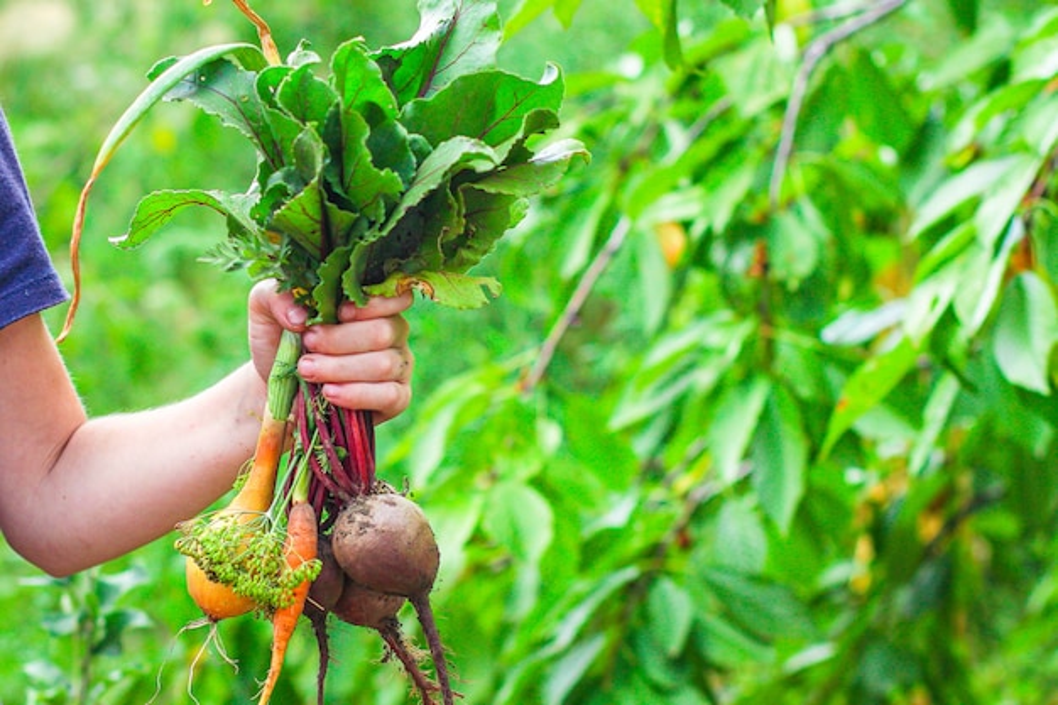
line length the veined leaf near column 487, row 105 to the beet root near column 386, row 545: 1.0 ft
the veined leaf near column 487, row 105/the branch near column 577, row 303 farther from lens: The branch
